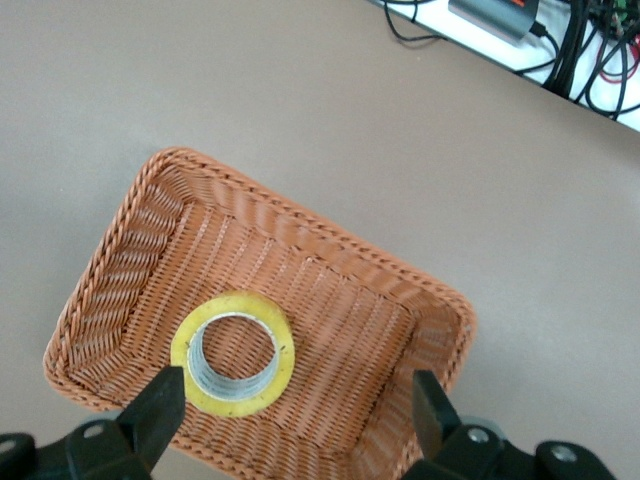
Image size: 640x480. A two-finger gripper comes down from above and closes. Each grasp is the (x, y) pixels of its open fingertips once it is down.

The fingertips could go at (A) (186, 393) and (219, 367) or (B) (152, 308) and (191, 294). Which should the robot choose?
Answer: A

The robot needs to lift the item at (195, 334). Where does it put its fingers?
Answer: [[176, 318], [214, 337]]

